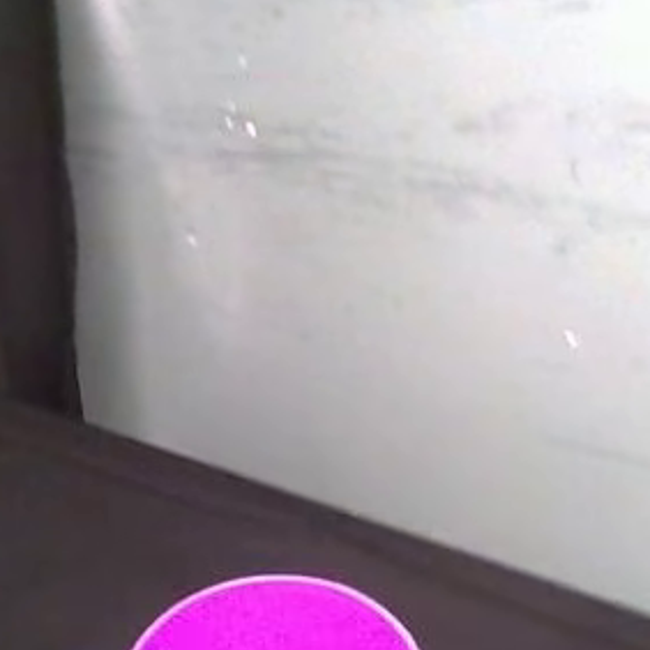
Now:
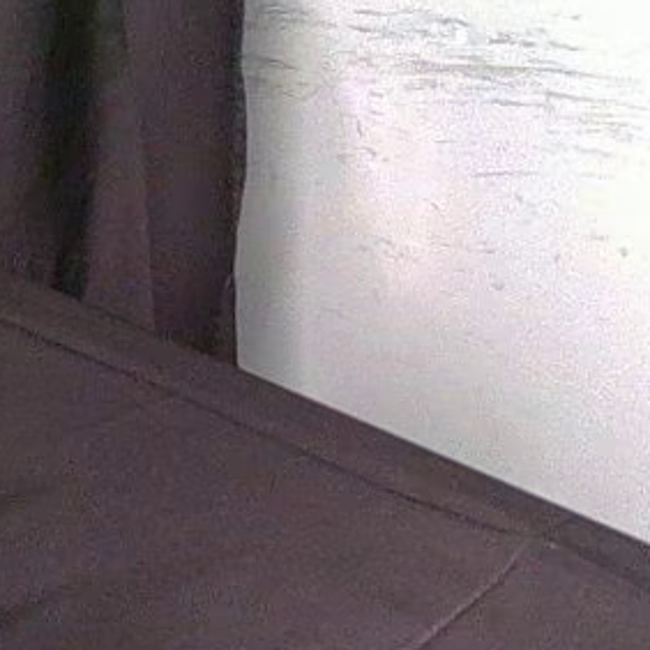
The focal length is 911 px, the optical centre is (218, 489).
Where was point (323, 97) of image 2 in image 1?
[144, 183]
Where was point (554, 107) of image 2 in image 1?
[330, 185]
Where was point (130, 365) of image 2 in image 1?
out of view
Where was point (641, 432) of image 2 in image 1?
[431, 452]
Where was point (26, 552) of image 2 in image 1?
out of view
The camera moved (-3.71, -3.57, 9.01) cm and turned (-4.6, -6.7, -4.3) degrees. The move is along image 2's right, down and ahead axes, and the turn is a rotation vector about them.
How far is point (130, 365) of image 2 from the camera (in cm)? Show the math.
Same point in image 1: out of view, so can't triangulate
Depth by eye ≈ 65.3 cm
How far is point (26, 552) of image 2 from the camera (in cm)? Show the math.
Same point in image 1: out of view, so can't triangulate
Depth by eye ≈ 47.3 cm
